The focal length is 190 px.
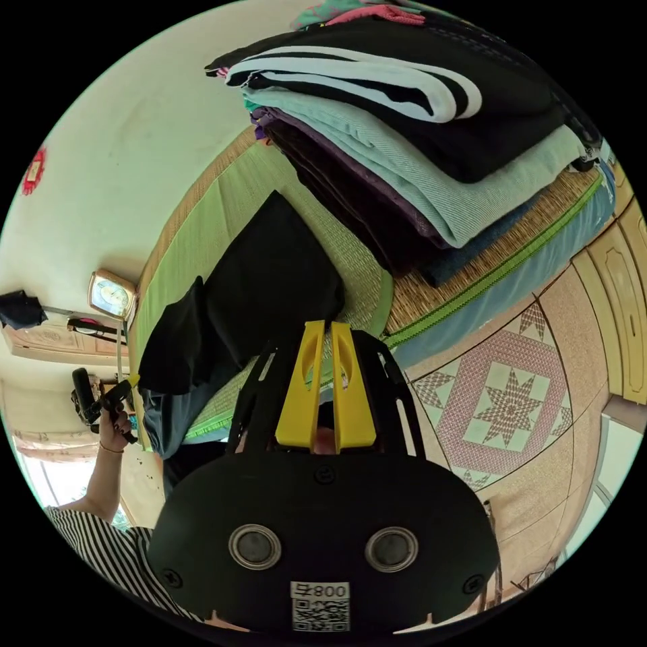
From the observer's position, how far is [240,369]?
0.288 metres

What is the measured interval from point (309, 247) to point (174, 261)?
57.8cm

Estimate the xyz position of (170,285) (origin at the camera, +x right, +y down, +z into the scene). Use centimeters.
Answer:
(-53.0, -14.8, 50.1)

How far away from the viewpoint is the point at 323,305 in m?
0.235

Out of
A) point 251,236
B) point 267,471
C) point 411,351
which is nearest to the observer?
point 267,471

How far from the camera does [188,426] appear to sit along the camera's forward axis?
371 mm

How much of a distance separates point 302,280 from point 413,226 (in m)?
0.162

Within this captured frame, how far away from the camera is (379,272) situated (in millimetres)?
208

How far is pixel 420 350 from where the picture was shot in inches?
8.35

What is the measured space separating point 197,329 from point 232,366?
0.376ft

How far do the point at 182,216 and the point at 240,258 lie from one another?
58.2cm

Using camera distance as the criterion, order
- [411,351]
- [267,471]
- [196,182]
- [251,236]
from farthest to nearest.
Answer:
[196,182], [251,236], [411,351], [267,471]

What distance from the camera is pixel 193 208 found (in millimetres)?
506

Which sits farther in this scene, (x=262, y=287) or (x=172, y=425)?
(x=172, y=425)

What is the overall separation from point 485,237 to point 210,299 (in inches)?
18.02

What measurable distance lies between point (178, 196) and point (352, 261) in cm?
98.6

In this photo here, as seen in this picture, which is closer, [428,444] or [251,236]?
[251,236]

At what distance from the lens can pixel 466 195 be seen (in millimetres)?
75

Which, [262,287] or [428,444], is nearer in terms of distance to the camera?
[262,287]

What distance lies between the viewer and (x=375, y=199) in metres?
0.141

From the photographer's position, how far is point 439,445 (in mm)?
615

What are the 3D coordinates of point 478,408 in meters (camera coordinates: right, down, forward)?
(0.600, 0.310, 0.562)

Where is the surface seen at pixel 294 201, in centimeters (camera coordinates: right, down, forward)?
(-5.7, -22.4, 28.4)
